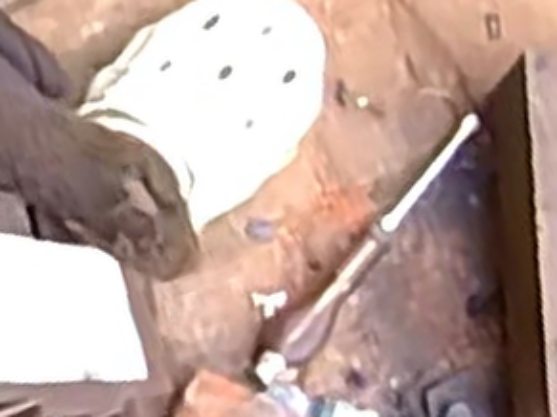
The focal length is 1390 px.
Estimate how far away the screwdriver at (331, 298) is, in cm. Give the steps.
Edge pixels: (473, 112), (261, 384)
Real size across the view: about 19.5 cm
Size in pixels = sqrt((473 - 261)^2 + (384 - 112)^2) = 345 px
Distance = focal length * real size / size in pixels = 1390 * 19.5 / 345 = 78.6 cm
